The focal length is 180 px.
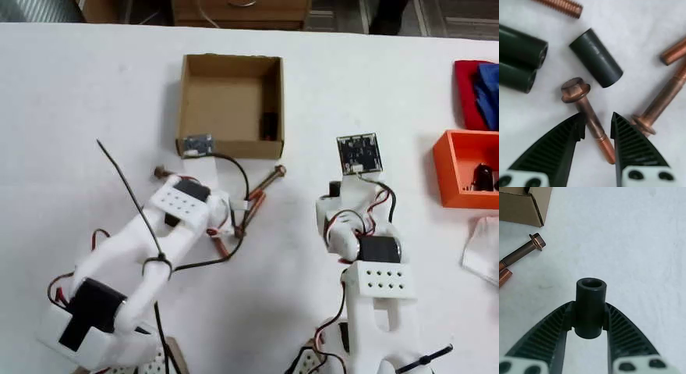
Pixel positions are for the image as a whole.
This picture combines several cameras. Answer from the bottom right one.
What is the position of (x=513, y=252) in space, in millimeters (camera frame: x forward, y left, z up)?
(193, 83, 30)

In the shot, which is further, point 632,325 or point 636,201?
point 636,201

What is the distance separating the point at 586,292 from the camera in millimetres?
116

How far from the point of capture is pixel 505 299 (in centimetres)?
19.0

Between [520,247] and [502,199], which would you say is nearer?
[502,199]

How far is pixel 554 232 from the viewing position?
211mm

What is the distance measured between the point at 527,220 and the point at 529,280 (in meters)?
0.065

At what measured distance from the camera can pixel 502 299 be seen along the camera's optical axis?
7.49 inches

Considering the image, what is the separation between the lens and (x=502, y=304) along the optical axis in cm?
18.9

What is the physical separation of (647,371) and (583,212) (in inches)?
7.51

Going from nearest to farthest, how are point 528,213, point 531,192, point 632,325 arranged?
point 632,325 → point 531,192 → point 528,213

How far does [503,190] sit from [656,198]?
173 millimetres

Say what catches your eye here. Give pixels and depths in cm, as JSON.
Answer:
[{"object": "upright black sleeve", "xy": [590, 294], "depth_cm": 11.6}]

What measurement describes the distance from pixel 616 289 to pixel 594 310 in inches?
3.28

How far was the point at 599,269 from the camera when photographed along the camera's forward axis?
0.669ft

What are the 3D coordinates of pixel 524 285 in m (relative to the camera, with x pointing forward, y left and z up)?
(0.195, 0.071, -0.005)

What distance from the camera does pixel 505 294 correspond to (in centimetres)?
19.1

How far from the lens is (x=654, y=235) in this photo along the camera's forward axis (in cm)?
21.7
